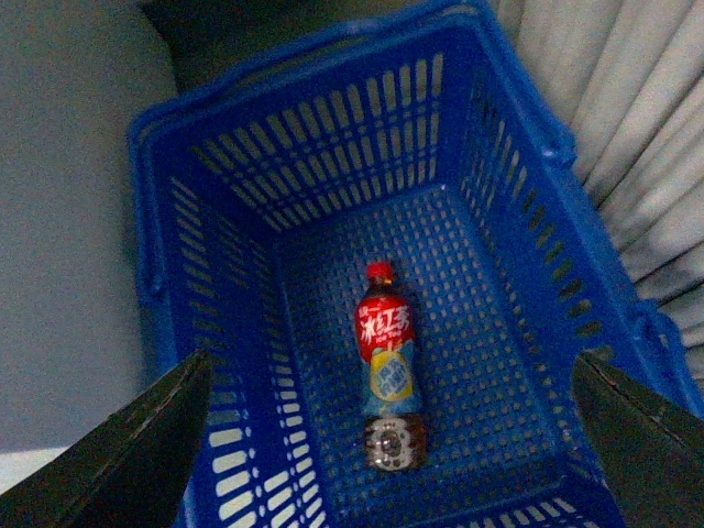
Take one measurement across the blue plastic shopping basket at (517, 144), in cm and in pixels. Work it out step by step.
Real size ~ 31.2 cm
Edge pixels: (174, 337), (612, 245)
Size in pixels = sqrt((612 - 174)**2 + (337 - 245)**2) = 448 px
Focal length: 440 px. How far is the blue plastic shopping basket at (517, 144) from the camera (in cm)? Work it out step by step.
Distance = focal length * real size / size in pixels = 440 * 31.2 / 448 = 30.6 cm
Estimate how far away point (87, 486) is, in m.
0.06
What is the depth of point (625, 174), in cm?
39.1
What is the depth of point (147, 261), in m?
0.34
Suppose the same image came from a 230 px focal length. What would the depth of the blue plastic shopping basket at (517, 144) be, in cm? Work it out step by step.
Distance = focal length * real size / size in pixels = 230 * 31.2 / 448 = 16.0 cm
